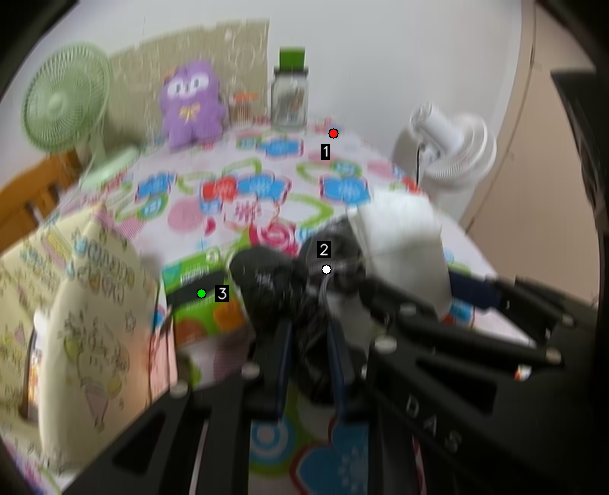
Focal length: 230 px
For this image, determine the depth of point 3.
15.0 cm
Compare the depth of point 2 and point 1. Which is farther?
Point 1
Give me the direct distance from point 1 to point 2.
41.8 cm
